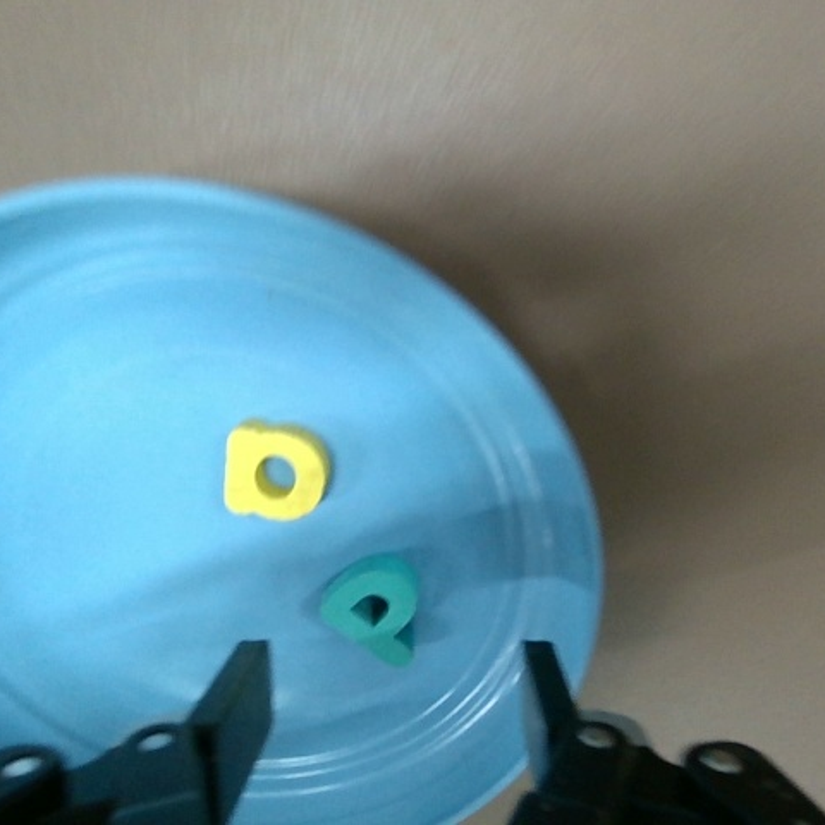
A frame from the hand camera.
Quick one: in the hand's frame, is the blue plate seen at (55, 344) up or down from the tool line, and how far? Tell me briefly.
8.0 centimetres up.
